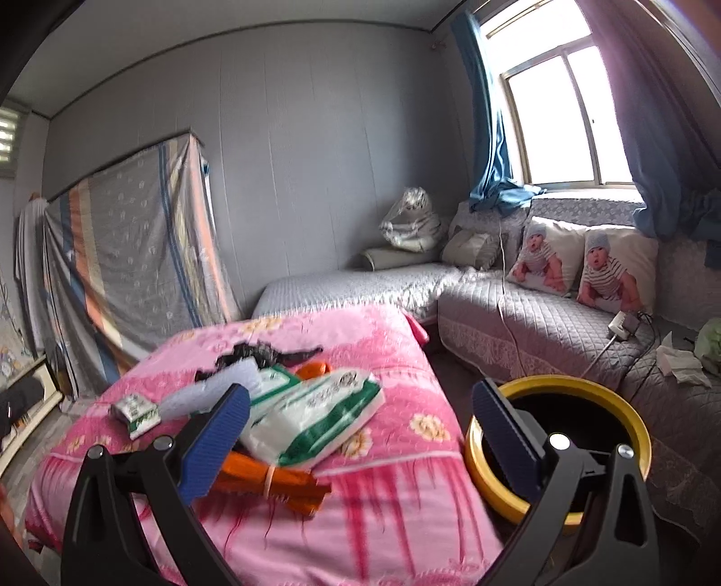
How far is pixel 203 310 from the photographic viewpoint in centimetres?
153.1

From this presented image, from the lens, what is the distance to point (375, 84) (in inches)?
73.55

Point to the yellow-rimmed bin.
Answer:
(593, 417)

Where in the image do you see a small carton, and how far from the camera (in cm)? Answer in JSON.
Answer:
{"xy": [134, 413], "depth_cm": 31.0}

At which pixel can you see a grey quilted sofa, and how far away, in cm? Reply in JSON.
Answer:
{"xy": [540, 325], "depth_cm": 75.4}

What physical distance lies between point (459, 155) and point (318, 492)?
2736mm

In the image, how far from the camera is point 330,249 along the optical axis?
217.9 centimetres

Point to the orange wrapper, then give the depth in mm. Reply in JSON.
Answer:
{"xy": [280, 482], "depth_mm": 199}

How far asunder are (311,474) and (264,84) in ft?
8.44

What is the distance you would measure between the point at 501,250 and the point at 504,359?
2.993 feet

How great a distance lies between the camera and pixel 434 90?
1.99 metres

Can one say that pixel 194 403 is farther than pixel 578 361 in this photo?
No

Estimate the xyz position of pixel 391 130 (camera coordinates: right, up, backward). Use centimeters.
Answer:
(25.5, 151.5, -202.8)

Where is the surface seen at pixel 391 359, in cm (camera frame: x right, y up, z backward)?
(5.0, -8.8, -45.9)

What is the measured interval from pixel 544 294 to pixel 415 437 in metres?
1.08

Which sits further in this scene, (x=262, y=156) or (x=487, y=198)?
(x=262, y=156)

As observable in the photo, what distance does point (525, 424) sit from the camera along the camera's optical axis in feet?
0.24

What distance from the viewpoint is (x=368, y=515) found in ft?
0.61

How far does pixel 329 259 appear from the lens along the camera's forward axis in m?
2.20

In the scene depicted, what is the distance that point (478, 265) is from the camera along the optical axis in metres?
1.59

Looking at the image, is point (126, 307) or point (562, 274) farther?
point (126, 307)
